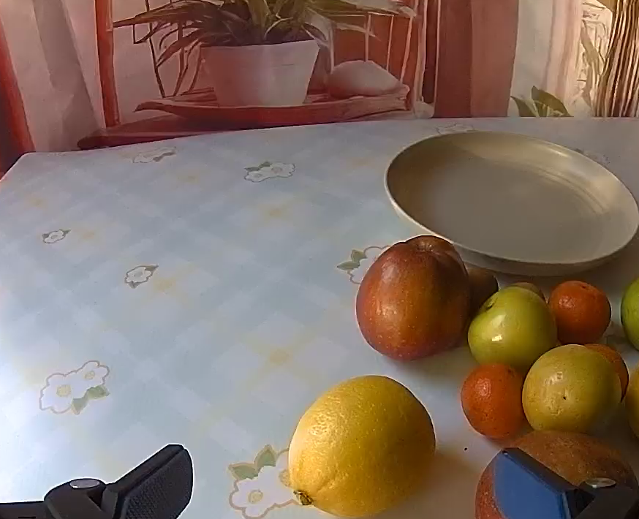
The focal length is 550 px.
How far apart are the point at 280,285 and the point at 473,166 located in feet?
0.67

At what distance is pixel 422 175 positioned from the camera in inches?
16.47

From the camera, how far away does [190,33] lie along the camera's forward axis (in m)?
0.57

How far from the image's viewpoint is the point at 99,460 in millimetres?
238

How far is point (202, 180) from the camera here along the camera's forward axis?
45.4cm

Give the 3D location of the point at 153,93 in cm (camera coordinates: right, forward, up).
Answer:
(-19.9, 62.0, 20.2)

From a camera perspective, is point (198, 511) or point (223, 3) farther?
point (223, 3)

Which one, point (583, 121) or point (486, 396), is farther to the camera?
point (583, 121)

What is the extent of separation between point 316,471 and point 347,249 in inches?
7.56

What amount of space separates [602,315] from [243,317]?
200 mm

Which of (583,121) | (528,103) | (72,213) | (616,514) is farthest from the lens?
(528,103)

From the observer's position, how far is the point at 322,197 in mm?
417

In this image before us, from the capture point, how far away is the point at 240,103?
63.2 cm

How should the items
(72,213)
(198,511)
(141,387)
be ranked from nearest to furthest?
1. (198,511)
2. (141,387)
3. (72,213)

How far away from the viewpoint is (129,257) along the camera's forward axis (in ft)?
1.22

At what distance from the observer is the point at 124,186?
1.513 feet

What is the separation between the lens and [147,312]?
0.32 meters

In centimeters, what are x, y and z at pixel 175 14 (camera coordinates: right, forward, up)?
(-16.1, 55.9, 27.7)

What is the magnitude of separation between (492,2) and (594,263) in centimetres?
41.2

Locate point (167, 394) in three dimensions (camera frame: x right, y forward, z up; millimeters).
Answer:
(-79, 270, -68)

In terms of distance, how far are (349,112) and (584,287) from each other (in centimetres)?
43.1

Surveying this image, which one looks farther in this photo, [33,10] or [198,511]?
[33,10]

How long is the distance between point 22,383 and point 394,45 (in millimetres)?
519
